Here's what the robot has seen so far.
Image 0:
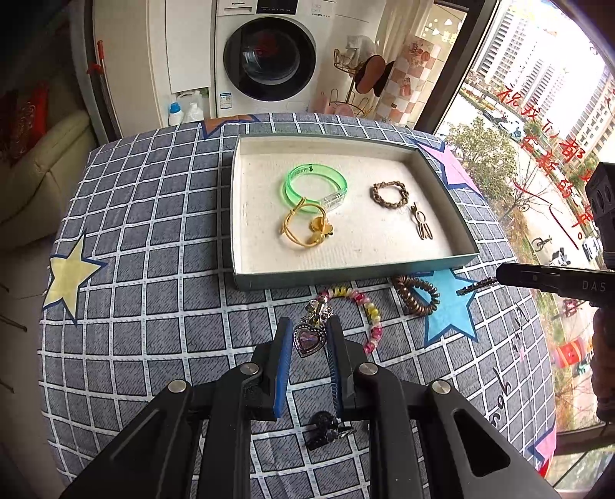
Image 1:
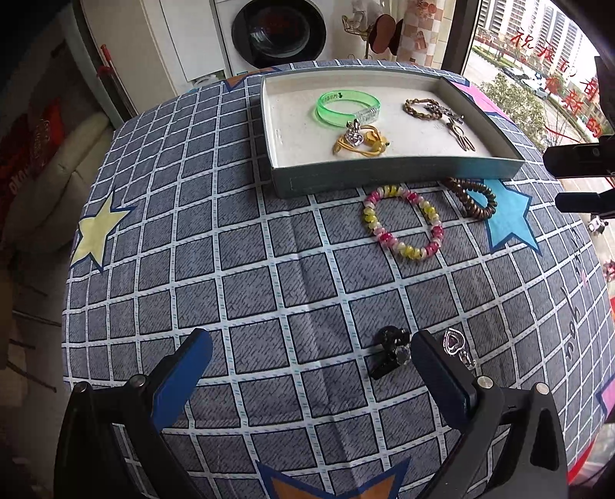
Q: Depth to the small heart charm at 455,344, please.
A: 5.5 inches.
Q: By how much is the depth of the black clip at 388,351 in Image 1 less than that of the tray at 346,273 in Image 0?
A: 2.9 inches.
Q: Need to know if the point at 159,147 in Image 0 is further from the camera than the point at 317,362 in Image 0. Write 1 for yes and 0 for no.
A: 1
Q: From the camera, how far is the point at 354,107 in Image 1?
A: 9.7 inches.
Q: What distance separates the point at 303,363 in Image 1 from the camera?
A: 5.7 inches.
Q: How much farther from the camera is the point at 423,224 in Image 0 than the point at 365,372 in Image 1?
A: 5.9 inches.
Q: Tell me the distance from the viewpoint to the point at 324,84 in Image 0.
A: 43.7 inches.
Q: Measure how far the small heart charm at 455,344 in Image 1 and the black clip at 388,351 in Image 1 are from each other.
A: 2.1 inches.
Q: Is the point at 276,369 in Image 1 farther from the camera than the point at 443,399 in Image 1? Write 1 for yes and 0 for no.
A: 1
